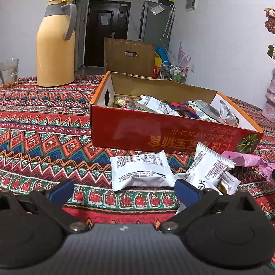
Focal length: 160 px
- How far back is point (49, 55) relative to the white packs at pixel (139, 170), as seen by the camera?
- Estimated 19.7 centimeters.
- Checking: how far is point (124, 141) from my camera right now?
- It's 23.5 centimeters away.
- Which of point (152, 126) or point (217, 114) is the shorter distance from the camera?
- Point (152, 126) is closer to the camera.
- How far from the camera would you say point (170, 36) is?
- That's 248.3 centimeters.
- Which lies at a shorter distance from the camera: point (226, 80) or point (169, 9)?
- Point (226, 80), by the look of it.
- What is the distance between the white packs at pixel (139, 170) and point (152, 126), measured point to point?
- It's about 6.5 centimeters.
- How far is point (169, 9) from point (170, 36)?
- I get 58.2 centimeters.
